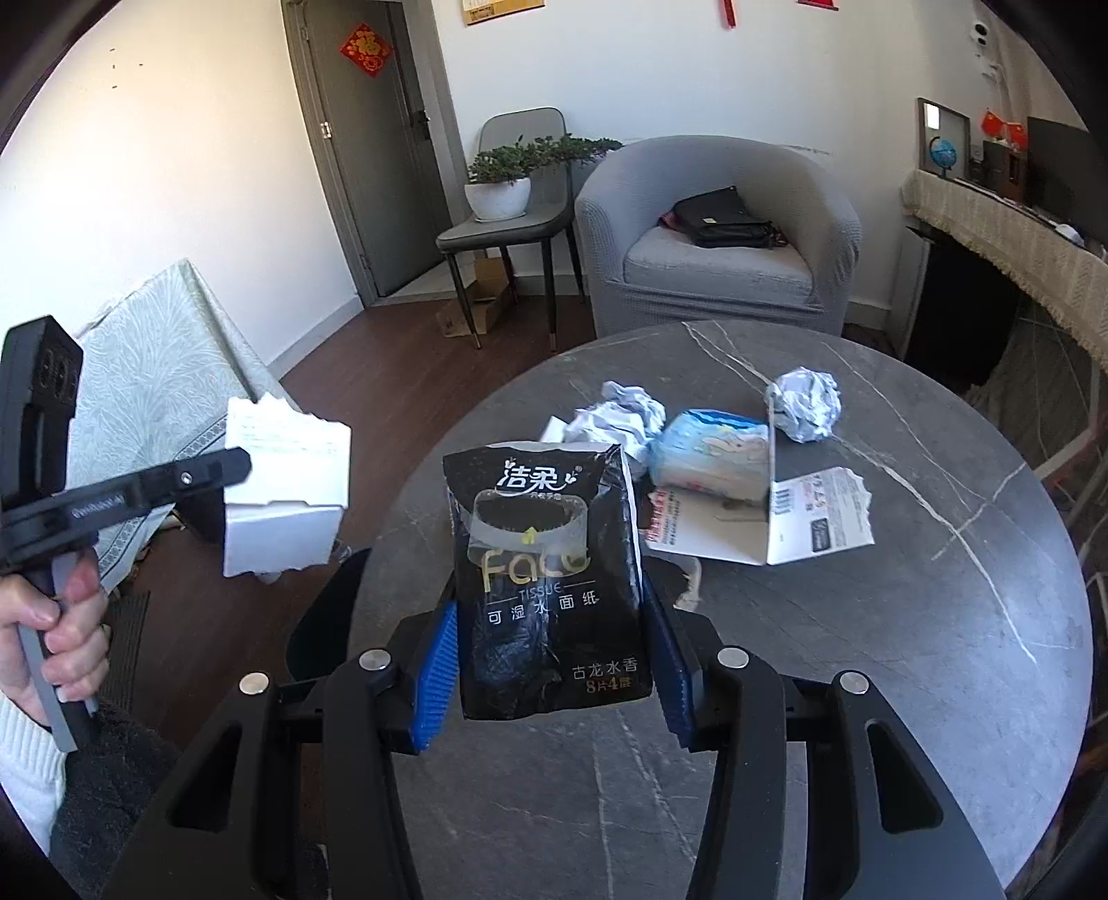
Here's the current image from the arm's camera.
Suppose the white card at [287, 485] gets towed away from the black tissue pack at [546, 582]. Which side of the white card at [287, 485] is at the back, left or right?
Right
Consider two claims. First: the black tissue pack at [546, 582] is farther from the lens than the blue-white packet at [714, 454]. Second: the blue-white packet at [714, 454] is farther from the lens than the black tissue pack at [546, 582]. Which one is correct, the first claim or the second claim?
The second claim
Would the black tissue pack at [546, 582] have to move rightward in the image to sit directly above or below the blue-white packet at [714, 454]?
Yes
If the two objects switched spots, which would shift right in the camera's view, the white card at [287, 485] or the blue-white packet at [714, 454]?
The white card
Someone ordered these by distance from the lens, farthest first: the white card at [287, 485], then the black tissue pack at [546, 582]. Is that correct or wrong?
Correct
